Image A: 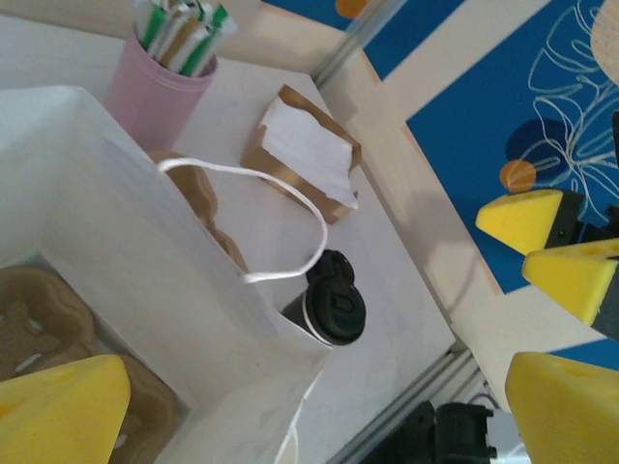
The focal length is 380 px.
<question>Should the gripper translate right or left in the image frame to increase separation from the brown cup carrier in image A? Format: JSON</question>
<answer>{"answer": "right"}</answer>
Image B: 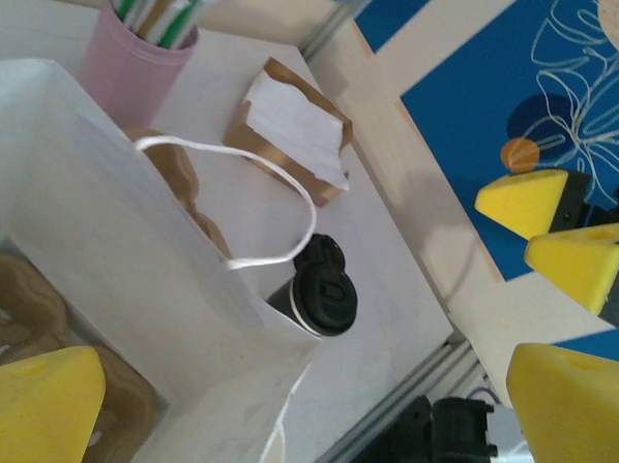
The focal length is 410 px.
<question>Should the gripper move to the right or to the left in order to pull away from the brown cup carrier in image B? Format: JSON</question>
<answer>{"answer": "right"}</answer>
